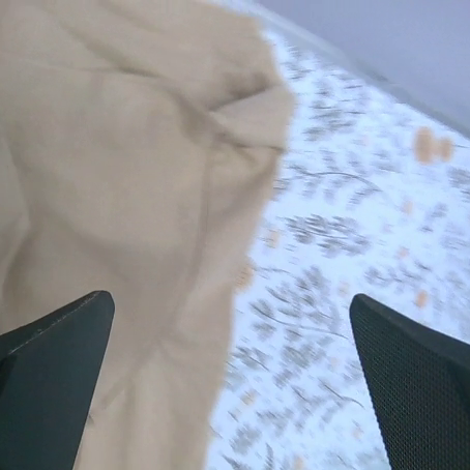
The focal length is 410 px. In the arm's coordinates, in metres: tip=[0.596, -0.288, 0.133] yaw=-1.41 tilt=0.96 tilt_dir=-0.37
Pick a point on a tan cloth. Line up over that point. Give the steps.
Tan cloth: at (96, 142)
Going straight down, the gripper lands at: (112, 265)
Error right in the picture ~ -0.008 m
Error up in the picture ~ 0.073 m
Picture right, in the arm's axes = (cos(yaw), sin(yaw)) = (cos(-1.41), sin(-1.41)) = (0.160, -0.987)
Picture up, in the arm's axes = (-sin(yaw), cos(yaw)) = (0.987, 0.160)
Move = error right * picture right + error up * picture up = -0.008 * (0.160, -0.987) + 0.073 * (0.987, 0.160) = (0.071, 0.020) m
Goal = tip + move = (0.596, -0.288) + (0.071, 0.020) = (0.667, -0.268) m
Length of the move = sqrt(0.071**2 + 0.020**2) = 0.074 m
Lined up before moving (within 0.02 m)? 0.074 >= 0.02, so no
